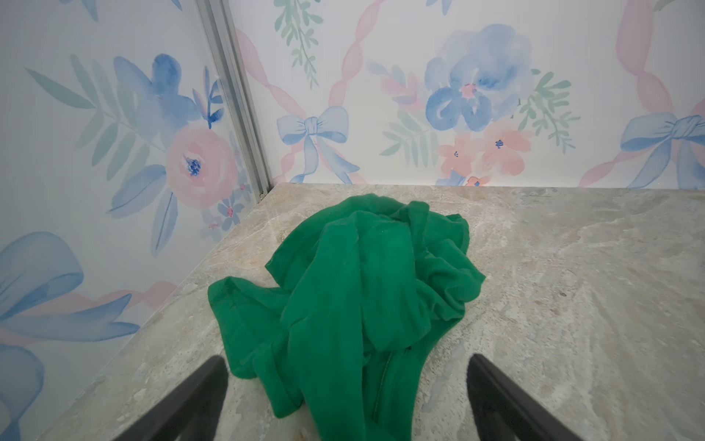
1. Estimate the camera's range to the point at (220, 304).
25.6 cm or so.
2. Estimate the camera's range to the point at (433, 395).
18.1 cm or so.
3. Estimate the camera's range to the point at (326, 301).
16.3 cm or so.
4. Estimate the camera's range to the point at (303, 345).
15.1 cm or so.
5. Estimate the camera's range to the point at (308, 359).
14.9 cm or so.
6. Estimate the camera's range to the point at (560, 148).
40.1 cm or so.
